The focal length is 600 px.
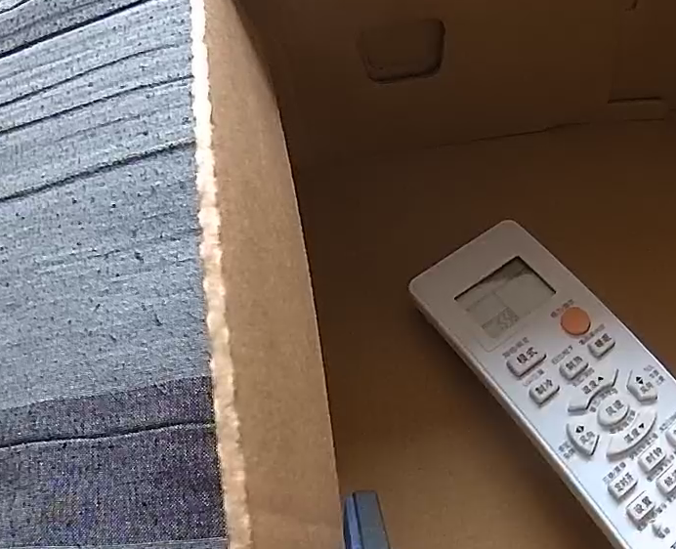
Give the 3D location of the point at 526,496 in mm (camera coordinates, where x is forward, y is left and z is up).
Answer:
(164, -57, -64)

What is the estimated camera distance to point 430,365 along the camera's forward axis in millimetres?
187

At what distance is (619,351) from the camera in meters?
0.165

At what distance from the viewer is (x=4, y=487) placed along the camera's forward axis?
0.179 metres

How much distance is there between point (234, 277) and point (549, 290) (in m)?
0.124

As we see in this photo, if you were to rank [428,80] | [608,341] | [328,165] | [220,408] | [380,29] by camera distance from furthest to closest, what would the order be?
[328,165], [428,80], [380,29], [608,341], [220,408]

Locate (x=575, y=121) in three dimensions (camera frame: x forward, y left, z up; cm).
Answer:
(23.2, -9.8, 6.6)

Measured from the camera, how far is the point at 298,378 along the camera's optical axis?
10.2cm

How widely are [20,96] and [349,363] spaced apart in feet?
0.790

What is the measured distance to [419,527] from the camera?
162 mm

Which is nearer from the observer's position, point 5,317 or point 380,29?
point 380,29

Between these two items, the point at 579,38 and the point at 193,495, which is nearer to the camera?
the point at 193,495

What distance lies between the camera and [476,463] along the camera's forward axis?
171 millimetres

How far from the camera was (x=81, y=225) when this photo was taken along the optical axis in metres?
0.235

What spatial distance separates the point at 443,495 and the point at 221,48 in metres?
0.134

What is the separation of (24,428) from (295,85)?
0.505ft

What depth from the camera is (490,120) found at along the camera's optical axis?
0.226 meters

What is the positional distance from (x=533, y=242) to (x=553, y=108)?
0.069m

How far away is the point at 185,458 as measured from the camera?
180 millimetres

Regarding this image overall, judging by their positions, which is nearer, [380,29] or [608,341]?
[608,341]

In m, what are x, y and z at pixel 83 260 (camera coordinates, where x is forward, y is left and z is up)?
(0.226, 0.101, 0.008)

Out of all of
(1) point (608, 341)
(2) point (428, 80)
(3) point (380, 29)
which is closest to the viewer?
(1) point (608, 341)
